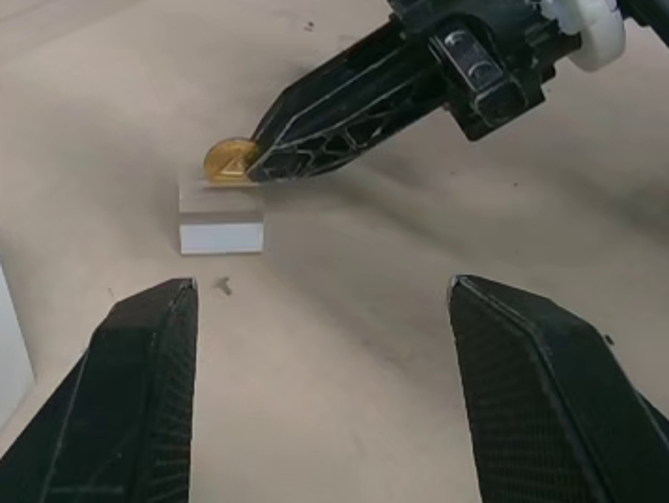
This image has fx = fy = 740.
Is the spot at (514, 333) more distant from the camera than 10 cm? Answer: No.
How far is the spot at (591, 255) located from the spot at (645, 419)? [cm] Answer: Around 21.2 cm.
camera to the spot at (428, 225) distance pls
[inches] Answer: Depth: 10.7 in.
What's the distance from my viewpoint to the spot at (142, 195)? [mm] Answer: It's roughly 265 mm from the lens.
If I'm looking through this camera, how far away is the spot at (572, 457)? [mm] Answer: It's roughly 66 mm from the lens.
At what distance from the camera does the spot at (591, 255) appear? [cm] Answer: I'd estimate 27.1 cm.
